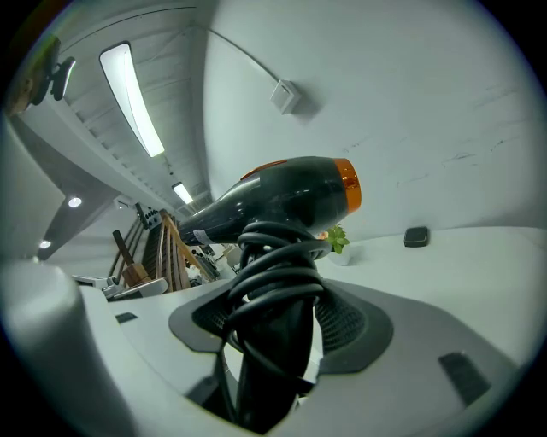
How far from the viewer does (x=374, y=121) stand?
0.228 metres

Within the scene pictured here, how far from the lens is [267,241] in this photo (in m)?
0.093

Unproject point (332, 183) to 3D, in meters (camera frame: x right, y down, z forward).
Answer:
(0.048, -0.029, 0.103)

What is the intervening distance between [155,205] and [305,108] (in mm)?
3181

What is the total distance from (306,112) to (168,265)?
95.53 inches

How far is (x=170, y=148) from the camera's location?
4.839ft

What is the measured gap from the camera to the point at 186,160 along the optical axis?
2.006 m

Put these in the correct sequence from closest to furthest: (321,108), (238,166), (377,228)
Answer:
(321,108)
(377,228)
(238,166)

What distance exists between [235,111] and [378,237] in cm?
93.5

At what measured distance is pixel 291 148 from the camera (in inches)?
19.40

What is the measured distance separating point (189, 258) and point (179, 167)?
1.908m

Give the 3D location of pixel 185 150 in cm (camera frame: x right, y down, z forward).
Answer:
(-149.7, -111.6, 174.6)

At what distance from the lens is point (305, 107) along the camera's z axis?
1.119 feet

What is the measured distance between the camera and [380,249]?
0.338 m

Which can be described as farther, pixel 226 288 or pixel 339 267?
pixel 339 267

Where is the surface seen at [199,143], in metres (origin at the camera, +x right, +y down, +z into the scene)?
(-1.122, -1.097, 1.600)

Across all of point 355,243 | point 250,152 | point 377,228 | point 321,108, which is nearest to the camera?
point 321,108

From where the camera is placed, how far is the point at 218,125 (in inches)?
33.60

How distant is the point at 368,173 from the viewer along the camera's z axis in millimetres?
319

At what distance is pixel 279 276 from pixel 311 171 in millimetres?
87

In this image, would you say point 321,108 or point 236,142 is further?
point 236,142

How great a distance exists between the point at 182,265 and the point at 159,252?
630mm

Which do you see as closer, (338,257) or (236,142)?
(338,257)
